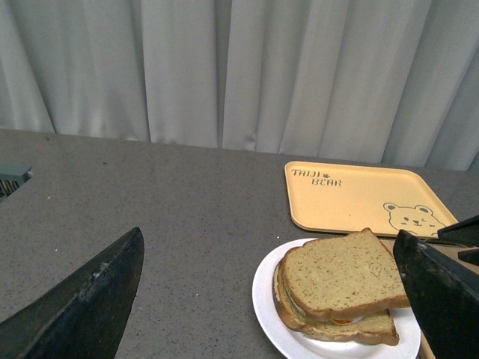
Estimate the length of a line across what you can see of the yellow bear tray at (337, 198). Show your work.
Real size ≈ 31.2 cm
Edge pixels: (288, 194), (445, 207)
Size in pixels = sqrt((445 - 288)^2 + (207 - 194)^2) = 158 px
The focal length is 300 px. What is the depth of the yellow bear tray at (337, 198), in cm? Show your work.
Distance = focal length * real size / size in pixels = 300 * 31.2 / 158 = 59.2 cm
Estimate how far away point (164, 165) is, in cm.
68.0
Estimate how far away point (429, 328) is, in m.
0.083
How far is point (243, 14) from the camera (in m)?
0.580
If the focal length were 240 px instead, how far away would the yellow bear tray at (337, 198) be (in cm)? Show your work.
Distance = focal length * real size / size in pixels = 240 * 31.2 / 158 = 47.4 cm
